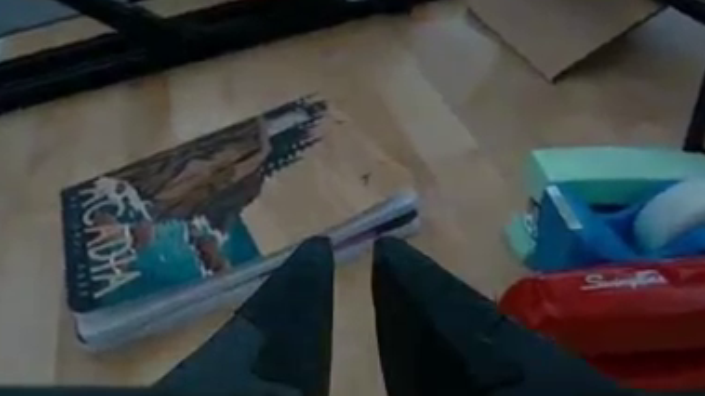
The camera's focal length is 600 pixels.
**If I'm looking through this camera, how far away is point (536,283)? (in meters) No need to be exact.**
0.27 meters

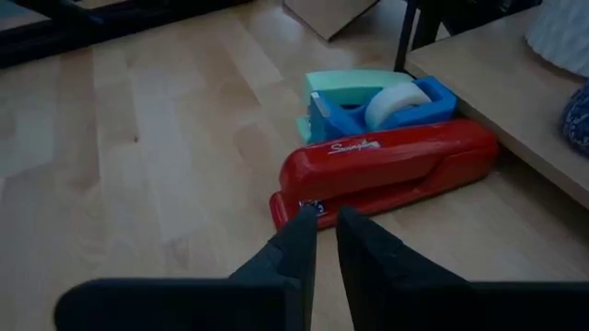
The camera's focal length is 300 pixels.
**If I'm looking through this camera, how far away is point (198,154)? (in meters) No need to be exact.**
0.29 meters

